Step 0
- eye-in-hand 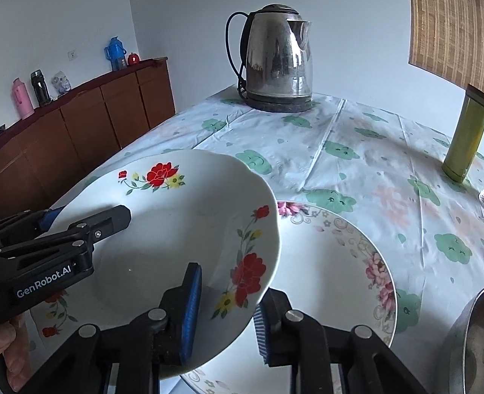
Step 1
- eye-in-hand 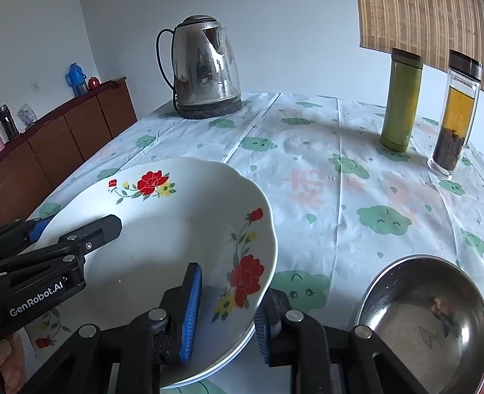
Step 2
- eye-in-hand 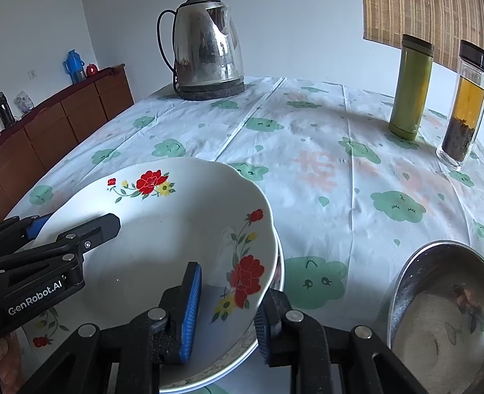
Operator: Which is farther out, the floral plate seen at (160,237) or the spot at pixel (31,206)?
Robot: The spot at pixel (31,206).
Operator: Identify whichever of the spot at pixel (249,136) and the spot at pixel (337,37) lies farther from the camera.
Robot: The spot at pixel (337,37).
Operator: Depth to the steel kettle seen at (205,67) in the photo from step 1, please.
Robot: Roughly 45.7 centimeters.
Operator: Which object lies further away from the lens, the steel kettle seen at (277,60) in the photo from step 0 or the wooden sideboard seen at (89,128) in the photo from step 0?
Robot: The wooden sideboard.
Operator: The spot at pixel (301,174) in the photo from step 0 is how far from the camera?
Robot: Roughly 30.3 centimeters.
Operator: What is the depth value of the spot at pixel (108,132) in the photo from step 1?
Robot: Roughly 191.3 centimeters.
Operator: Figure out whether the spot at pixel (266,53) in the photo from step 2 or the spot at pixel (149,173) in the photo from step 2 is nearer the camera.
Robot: The spot at pixel (149,173) in the photo from step 2.
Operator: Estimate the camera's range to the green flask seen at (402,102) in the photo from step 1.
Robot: Roughly 30.4 centimeters.
